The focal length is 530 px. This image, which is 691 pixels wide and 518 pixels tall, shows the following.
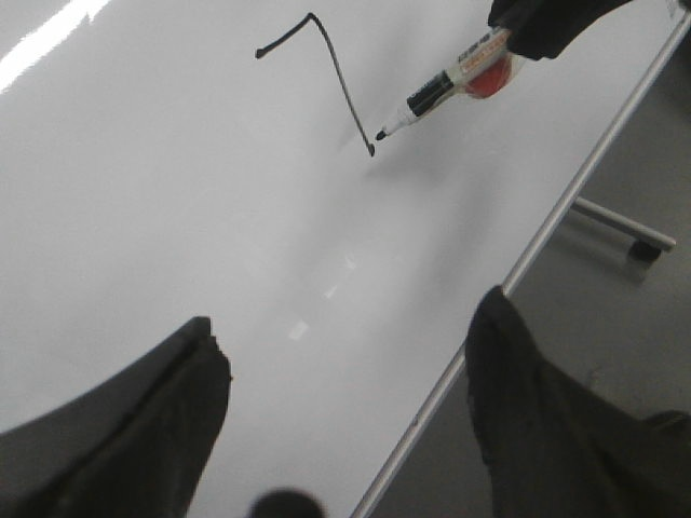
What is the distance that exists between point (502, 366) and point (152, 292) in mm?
247

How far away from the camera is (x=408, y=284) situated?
41.6cm

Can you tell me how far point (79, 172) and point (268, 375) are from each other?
0.567 ft

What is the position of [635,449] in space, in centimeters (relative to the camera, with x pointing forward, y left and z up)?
(7.0, -3.8, -2.8)

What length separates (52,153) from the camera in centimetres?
26.3

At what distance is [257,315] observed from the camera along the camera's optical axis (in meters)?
0.344

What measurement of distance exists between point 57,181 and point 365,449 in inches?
11.54

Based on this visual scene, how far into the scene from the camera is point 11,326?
0.265 meters

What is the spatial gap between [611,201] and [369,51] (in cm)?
109.7

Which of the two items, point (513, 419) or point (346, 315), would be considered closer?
point (513, 419)

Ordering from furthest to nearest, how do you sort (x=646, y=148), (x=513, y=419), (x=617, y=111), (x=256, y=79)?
(x=646, y=148)
(x=617, y=111)
(x=256, y=79)
(x=513, y=419)

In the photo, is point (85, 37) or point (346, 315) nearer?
point (85, 37)

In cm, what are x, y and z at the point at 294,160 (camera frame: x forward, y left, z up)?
(34.3, 3.4, 4.8)

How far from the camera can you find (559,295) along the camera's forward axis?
119.3 cm

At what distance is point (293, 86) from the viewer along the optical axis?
13.17 inches

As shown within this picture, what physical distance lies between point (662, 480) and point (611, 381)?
3.867 feet

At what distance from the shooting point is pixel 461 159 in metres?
0.428

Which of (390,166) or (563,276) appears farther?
(563,276)

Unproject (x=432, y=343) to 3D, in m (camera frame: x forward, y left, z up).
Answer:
(0.443, -0.072, -0.091)

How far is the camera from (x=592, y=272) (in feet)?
3.963

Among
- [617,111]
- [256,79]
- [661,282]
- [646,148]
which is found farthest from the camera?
[646,148]

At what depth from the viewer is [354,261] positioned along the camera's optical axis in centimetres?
38.3
